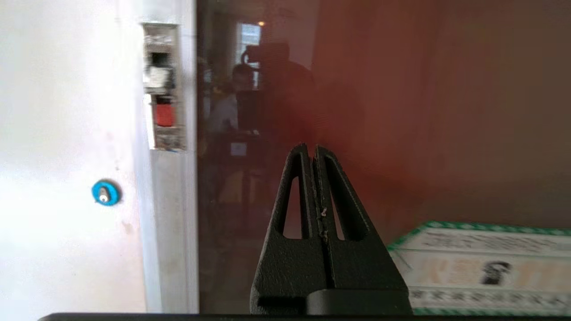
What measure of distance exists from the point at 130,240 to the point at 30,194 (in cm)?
20.0

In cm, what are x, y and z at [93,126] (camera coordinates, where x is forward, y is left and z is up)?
(48.6, 32.6, 5.7)

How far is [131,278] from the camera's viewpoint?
584 millimetres

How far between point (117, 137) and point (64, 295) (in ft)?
1.282

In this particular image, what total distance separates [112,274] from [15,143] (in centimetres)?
30.0

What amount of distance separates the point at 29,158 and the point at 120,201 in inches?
6.79

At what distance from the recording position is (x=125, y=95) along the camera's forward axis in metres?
0.466

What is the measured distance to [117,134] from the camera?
48.9 centimetres

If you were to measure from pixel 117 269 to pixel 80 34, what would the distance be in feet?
1.432

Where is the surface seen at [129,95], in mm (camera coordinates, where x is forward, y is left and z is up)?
(465, 253, 104)

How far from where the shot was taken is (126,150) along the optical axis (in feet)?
1.629

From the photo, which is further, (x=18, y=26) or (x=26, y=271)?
(x=26, y=271)

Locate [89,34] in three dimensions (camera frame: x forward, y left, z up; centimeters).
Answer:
(43.7, 29.9, 19.0)

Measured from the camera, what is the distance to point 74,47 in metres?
0.444

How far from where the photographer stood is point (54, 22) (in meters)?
0.433

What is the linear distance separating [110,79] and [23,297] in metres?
0.525

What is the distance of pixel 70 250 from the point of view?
1.865ft

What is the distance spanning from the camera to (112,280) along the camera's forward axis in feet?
1.928

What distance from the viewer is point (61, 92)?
0.470m
